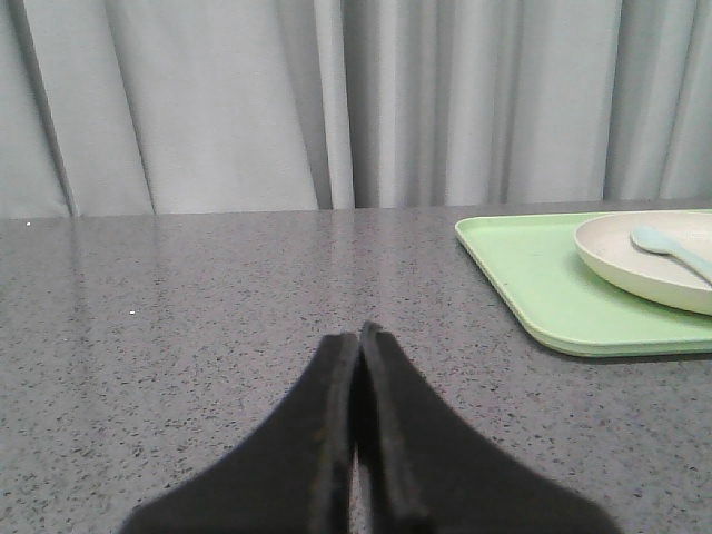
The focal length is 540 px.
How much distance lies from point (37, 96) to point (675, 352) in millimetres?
660

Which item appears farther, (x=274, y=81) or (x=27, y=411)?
(x=274, y=81)

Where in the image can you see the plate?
[634, 261]

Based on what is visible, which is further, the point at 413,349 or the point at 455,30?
the point at 455,30

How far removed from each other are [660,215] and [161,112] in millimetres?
527

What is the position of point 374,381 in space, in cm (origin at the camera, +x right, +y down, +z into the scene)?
(0.3, 2.5, 9.7)

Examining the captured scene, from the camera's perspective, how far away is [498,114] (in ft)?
2.139

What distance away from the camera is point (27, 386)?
1.013 ft

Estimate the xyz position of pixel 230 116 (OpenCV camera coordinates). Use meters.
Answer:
(-0.143, -0.143, 0.622)

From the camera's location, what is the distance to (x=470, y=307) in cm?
39.3

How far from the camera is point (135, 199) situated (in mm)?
644

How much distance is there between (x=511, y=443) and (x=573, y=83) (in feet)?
1.650

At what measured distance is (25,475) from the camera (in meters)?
0.241

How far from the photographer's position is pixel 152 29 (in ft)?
1.931

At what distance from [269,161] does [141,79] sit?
0.163 m

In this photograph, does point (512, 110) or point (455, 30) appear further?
point (512, 110)

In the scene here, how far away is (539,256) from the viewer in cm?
48.0

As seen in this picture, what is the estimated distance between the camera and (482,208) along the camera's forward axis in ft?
2.151
